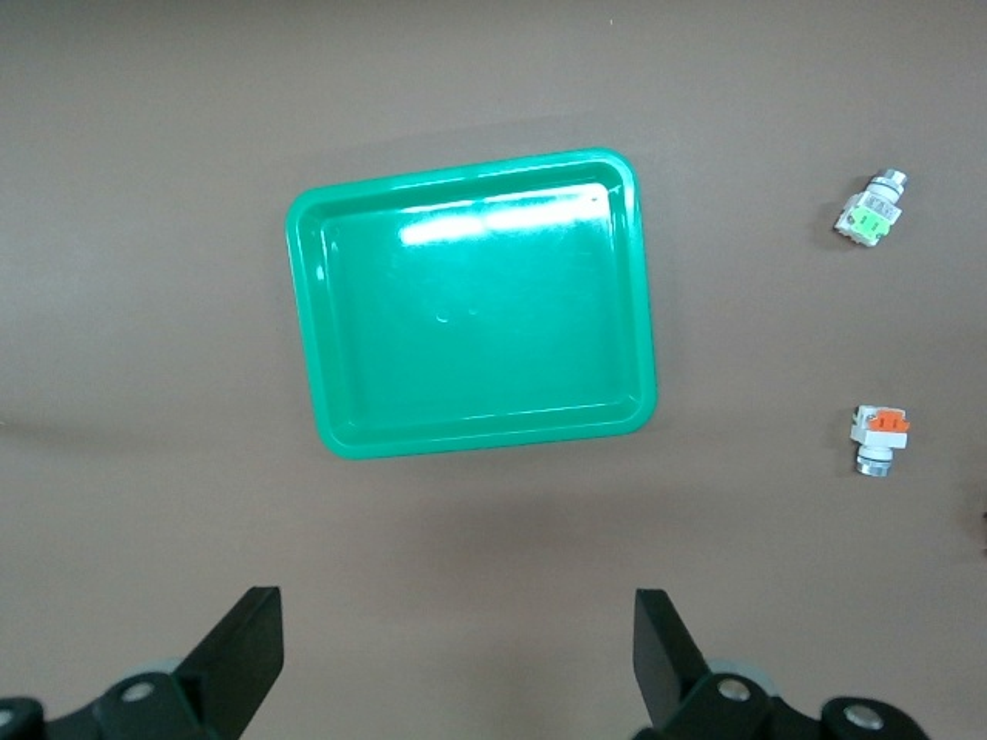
How far is it from the fingertips to the green tray @ (469, 301)?
0.444 meters
